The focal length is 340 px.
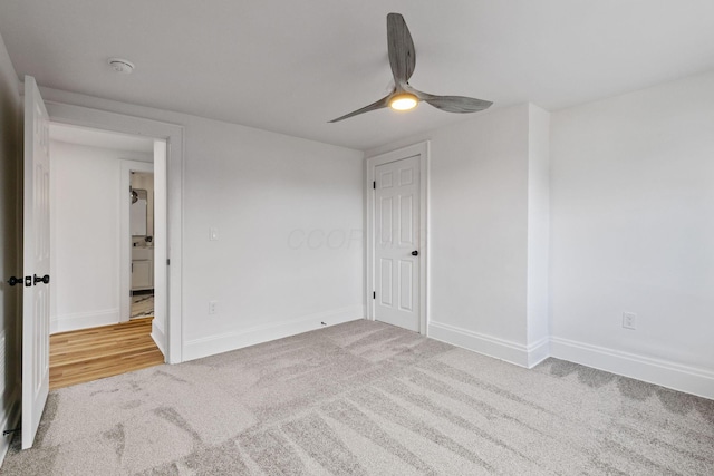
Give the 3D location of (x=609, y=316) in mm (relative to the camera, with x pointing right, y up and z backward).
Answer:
(2038, -630, -2715)

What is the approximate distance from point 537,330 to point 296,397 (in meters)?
2.09

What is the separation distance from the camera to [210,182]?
313 cm

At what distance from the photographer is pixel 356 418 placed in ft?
6.70

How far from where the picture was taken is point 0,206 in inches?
74.0

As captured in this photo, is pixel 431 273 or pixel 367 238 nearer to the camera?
pixel 431 273

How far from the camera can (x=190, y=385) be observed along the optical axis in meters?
2.50

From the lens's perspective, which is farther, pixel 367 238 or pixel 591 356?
pixel 367 238

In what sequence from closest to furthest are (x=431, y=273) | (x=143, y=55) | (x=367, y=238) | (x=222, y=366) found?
(x=143, y=55)
(x=222, y=366)
(x=431, y=273)
(x=367, y=238)

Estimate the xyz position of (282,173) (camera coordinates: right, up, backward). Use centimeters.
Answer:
(-80, 70, -362)

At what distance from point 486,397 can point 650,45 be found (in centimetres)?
235

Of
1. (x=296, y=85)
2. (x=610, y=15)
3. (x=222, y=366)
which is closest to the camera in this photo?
(x=610, y=15)

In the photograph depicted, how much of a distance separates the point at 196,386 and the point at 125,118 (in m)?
2.17

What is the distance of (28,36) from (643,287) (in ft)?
13.9

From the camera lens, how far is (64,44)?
1.87 meters

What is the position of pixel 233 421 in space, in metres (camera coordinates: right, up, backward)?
(-0.74, -1.10, -2.02)

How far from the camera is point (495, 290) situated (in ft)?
9.89

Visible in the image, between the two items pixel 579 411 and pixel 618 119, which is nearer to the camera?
pixel 579 411

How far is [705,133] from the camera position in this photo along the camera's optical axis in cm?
228

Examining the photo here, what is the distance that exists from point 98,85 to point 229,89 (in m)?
0.89

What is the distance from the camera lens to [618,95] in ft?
8.57

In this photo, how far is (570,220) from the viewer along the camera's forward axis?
291 centimetres

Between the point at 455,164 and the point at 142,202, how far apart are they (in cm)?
559
